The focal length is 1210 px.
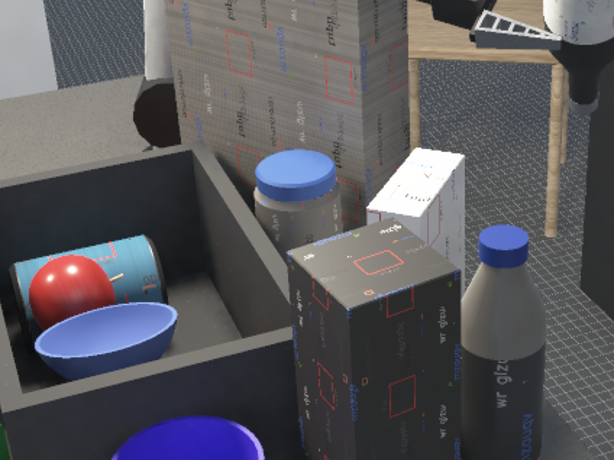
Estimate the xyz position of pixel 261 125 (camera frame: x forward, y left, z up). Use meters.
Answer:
(0.959, 0.036, 0.083)

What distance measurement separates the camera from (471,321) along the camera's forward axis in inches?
29.26

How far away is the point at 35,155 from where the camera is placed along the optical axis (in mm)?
1275

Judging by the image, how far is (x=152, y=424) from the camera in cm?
74.6

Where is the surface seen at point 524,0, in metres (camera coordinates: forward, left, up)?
(2.847, -0.516, 0.544)

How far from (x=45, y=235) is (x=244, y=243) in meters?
0.195

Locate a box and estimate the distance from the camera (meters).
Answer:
(288, 58), 0.907 meters

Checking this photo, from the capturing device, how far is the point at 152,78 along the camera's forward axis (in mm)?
1117

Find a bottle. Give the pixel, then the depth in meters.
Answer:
[501,365], 0.744 meters

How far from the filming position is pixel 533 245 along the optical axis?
2.766 metres

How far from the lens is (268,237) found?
2.932 feet

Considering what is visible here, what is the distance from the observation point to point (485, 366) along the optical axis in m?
0.749

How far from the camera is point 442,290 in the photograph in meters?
0.655

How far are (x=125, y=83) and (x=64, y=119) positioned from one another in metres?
0.109

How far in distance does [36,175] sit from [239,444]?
1.094 feet

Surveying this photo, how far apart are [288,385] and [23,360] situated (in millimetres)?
277
